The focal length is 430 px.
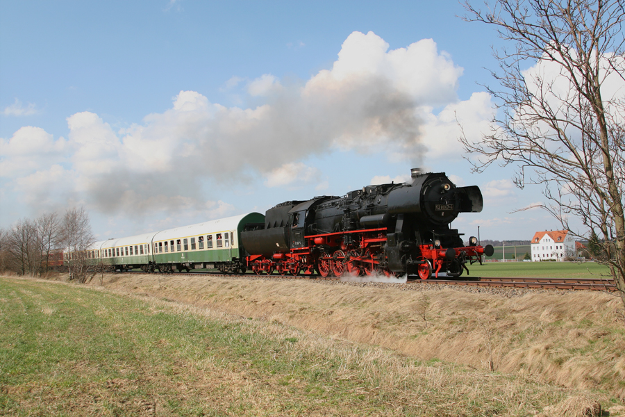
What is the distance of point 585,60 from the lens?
6.16m

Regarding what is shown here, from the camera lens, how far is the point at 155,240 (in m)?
36.5

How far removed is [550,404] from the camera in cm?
509

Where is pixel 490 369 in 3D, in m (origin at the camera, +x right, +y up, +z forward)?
(3.32, -3.00, 8.10)

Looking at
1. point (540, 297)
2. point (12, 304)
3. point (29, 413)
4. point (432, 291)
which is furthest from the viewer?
point (12, 304)

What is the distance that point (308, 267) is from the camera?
71.7 ft

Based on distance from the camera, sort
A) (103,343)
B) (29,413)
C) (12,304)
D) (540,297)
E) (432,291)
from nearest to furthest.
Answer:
1. (29,413)
2. (103,343)
3. (540,297)
4. (432,291)
5. (12,304)

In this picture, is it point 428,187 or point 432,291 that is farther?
point 428,187

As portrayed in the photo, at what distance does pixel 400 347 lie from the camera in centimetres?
994

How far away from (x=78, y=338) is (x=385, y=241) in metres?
10.9

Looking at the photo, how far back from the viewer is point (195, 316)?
11.3 meters

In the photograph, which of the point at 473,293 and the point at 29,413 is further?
the point at 473,293

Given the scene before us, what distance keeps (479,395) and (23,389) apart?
5.75 metres

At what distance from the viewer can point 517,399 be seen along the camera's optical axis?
5188 millimetres

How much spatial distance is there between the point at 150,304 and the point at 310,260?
902 cm

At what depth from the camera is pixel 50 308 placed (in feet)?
43.1

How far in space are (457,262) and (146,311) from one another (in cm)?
1040

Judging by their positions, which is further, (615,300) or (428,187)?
(428,187)

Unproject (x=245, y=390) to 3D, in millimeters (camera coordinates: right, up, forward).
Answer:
(-833, -2267, 5398)

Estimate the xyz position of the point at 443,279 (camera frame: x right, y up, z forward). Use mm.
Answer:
(4773, -2570, 15828)

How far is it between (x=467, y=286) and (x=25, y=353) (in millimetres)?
11302

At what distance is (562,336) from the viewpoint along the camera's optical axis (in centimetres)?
844

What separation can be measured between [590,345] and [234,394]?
658 centimetres
